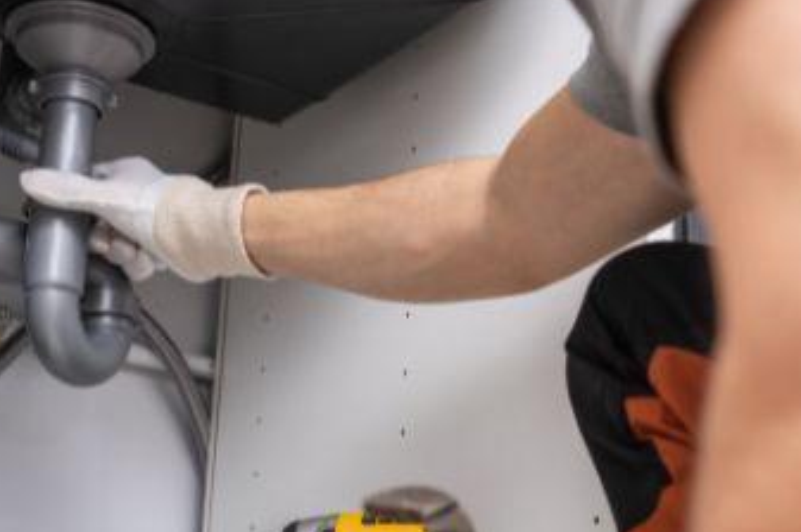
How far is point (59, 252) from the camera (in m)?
1.320
